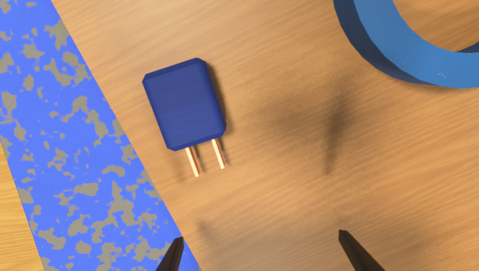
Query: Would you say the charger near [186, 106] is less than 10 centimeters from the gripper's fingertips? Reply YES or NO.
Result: YES
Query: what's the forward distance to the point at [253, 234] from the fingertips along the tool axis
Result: 2.8 centimeters
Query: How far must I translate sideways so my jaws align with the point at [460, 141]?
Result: right by 10.3 centimeters
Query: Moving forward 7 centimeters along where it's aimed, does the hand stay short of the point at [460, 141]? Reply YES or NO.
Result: NO
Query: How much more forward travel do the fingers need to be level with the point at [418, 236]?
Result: 2.8 centimeters
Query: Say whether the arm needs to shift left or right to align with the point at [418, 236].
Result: right
